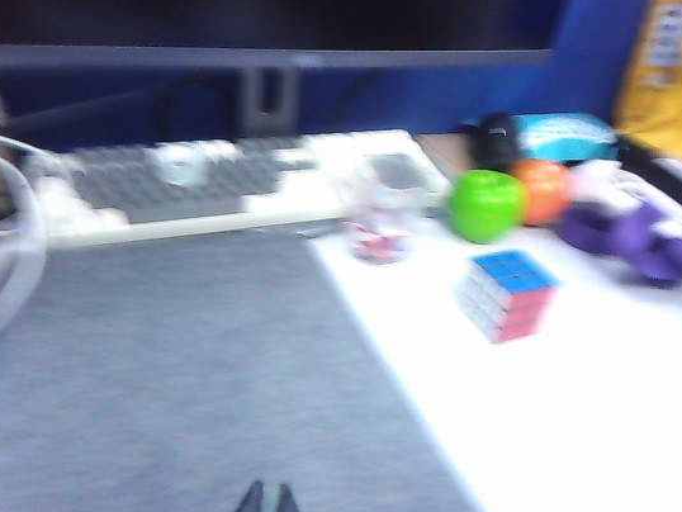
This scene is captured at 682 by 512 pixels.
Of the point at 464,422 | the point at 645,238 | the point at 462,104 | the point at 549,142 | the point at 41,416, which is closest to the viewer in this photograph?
the point at 41,416

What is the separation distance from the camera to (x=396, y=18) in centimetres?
57.1

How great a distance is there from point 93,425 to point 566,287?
1.503 feet

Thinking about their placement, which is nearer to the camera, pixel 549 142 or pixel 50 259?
pixel 50 259

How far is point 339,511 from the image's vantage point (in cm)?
32.6

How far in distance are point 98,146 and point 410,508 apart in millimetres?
524

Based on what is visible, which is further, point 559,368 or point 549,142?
point 549,142

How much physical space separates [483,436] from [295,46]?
379 mm

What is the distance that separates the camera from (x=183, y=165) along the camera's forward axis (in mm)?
582

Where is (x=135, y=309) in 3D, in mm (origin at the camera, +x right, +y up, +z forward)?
(-162, -43, 450)

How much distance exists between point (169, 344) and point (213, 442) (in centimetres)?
9.8

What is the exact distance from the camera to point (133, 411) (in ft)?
1.211

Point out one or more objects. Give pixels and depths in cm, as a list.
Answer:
- grey laptop sleeve [165, 388]: 38.8 cm

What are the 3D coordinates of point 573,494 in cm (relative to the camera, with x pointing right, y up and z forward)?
(15.4, -15.8, 38.6)

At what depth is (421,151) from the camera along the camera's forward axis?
0.711 metres

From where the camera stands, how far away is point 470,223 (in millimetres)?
625

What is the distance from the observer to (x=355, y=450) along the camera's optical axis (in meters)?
0.365

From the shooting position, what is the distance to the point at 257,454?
35.1cm
